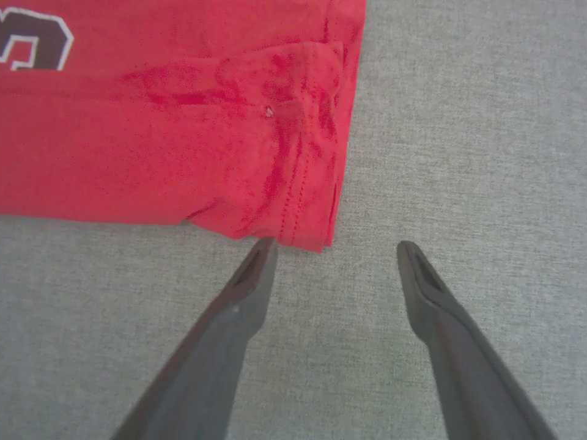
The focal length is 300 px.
**How far from the spot at column 445, row 178 is the garment located at column 148, row 135?**
13.4 cm

**Can you tell how far the garment located at column 148, row 135 is from the camera?**
13.7 cm

**What is the distance between the camera and the spot at column 536, row 343?**
12.0 cm

